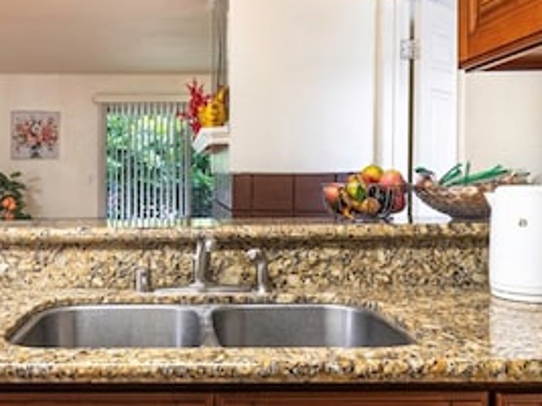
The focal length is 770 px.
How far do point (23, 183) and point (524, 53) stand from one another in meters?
7.05

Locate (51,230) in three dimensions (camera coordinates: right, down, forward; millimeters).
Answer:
(-495, 62, 1695)

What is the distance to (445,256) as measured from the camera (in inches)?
72.6

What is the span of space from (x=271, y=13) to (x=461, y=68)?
1.94 meters

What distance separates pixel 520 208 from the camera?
5.36ft

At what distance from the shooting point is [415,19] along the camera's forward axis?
3486mm

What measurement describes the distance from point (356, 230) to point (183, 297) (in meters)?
0.43

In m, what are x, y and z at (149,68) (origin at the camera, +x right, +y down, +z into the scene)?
(-1.23, -1.35, 7.71)

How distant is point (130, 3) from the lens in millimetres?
4905

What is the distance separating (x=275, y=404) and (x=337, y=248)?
734 millimetres

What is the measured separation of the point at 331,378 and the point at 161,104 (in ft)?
23.7

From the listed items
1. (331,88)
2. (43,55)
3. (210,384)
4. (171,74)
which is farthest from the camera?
(171,74)

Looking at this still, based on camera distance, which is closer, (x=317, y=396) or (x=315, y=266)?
(x=317, y=396)

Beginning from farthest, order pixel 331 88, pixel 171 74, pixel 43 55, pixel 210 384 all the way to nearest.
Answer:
pixel 171 74 → pixel 43 55 → pixel 331 88 → pixel 210 384

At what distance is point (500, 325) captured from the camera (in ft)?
4.56

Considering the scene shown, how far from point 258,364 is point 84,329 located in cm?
64

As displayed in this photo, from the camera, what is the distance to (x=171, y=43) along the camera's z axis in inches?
252

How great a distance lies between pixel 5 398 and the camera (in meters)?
1.05

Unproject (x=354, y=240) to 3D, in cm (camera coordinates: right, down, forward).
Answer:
(18, 9, 181)

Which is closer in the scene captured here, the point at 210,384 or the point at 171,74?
the point at 210,384

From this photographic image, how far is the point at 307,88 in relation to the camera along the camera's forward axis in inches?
138

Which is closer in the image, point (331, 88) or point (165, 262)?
point (165, 262)

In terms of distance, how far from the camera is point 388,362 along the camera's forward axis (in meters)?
1.11
